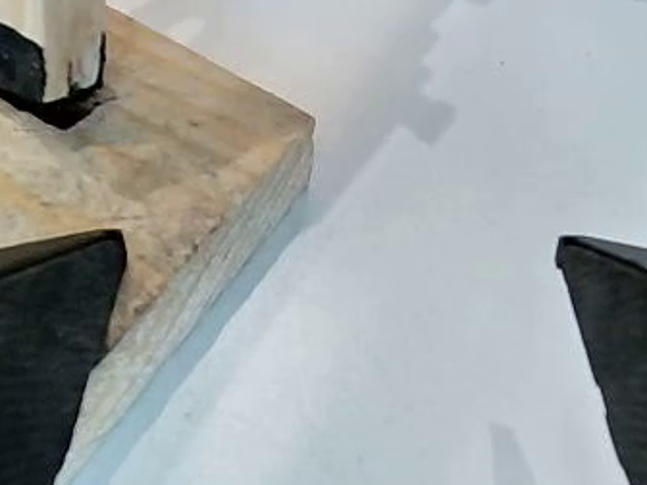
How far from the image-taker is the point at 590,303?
8.9 centimetres

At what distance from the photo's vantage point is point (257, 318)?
0.125 m

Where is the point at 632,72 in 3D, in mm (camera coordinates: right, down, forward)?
(100, -55, 185)

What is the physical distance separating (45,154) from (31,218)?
0.065 feet

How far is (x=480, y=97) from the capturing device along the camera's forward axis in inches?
6.77

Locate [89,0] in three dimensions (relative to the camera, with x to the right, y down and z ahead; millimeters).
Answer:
(-44, -46, 109)

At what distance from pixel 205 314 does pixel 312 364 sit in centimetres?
2.5

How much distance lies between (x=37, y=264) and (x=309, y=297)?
2.49 inches

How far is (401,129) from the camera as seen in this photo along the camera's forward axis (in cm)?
16.1

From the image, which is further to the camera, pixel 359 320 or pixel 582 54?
pixel 582 54

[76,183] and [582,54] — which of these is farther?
[582,54]

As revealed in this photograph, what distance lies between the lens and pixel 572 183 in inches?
6.24

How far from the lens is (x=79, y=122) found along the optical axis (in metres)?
0.118

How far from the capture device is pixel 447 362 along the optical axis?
0.414 ft

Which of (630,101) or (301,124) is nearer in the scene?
(301,124)

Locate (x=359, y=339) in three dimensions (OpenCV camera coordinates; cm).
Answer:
(0.8, 2.1, 12.6)

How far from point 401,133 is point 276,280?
5.9 cm

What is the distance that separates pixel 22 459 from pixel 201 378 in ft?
0.154

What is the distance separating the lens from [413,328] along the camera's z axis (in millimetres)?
129

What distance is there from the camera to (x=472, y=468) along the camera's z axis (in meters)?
0.116

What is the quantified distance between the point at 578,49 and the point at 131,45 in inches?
5.55
